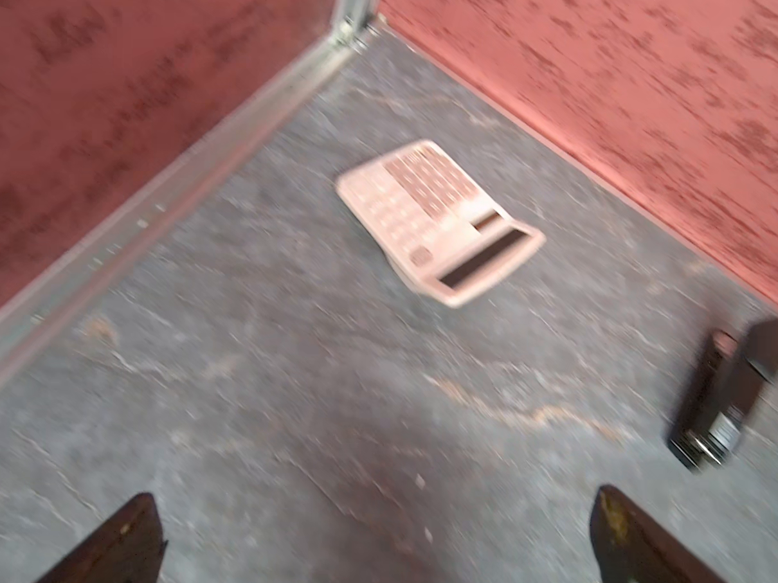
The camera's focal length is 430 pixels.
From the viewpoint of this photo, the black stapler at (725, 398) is 34.8 centimeters away.
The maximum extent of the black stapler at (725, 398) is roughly 14.7 centimeters.
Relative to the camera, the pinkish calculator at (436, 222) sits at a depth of 35.9 centimeters.
